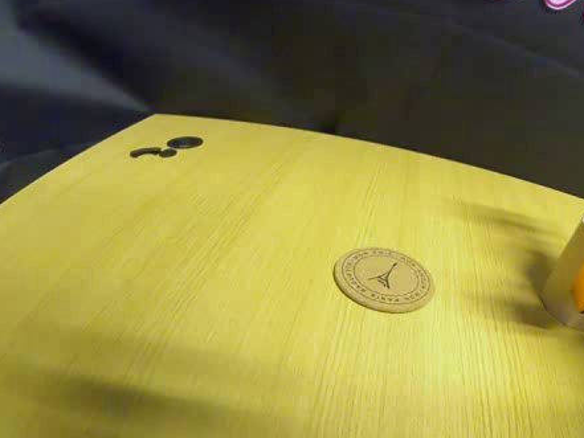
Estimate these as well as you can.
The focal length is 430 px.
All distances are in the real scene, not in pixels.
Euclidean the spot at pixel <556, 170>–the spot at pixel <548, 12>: 31 centimeters.
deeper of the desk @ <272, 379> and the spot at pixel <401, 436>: The desk @ <272, 379>.
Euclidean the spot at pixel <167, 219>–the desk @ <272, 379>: 25 centimeters.
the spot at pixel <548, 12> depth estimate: 46 centimeters.
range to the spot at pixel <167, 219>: 44 centimeters.
